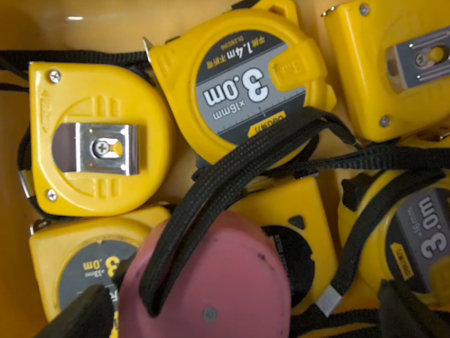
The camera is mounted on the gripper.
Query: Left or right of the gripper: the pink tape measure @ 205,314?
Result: left
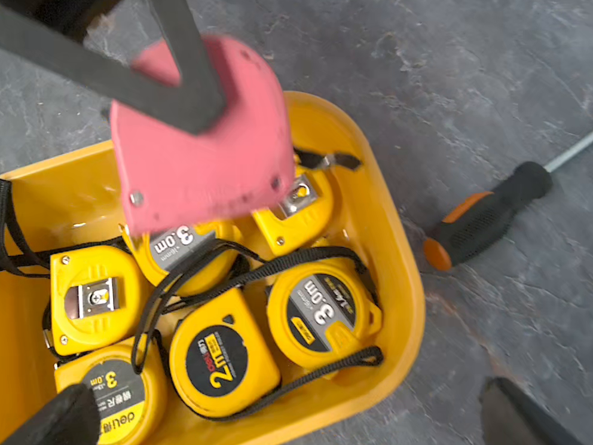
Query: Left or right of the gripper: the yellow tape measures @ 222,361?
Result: left
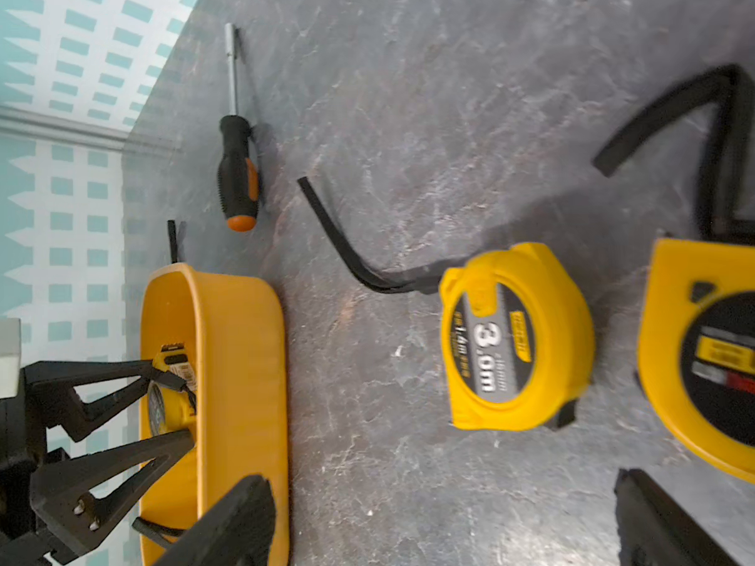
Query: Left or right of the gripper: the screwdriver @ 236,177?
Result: left
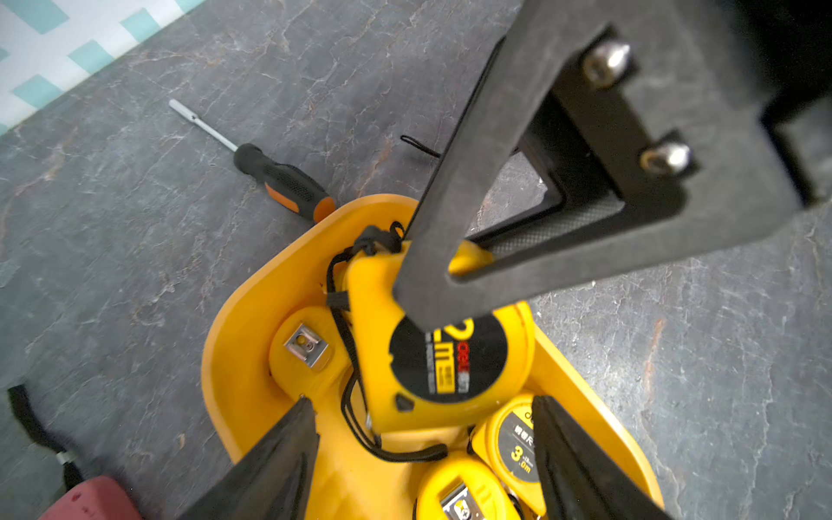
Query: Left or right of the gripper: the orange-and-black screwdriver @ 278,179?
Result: left
